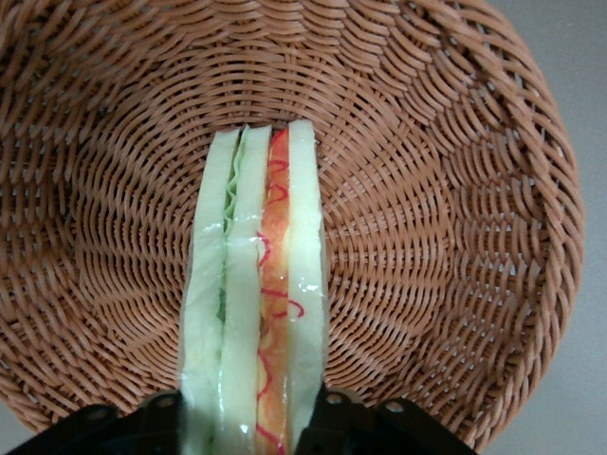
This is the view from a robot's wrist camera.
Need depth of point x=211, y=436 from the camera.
11.2cm

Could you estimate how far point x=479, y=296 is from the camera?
19.3cm

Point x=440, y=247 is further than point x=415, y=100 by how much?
2.7cm

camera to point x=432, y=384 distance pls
20.5cm

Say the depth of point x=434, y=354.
21.0cm

